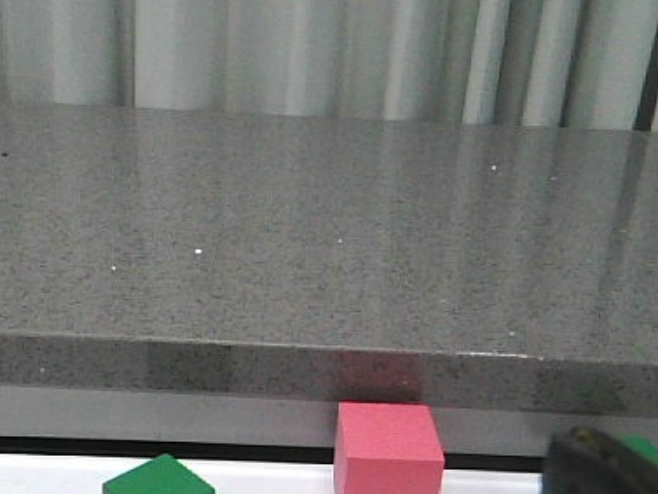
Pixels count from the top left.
Give the depth of point (234,30) relative to the camera. A rough figure will do.
110cm
Give the 3D distance separating point (463,77) and point (234,395). A rough figure will do.
69cm
depth from camera for point (149,212)
A rough figure will do.
76cm
How far from point (594,128) is point (74,72)? A rough figure will do.
67cm
I need to know: is point (650,142) nearer the camera than point (234,395) is?
No
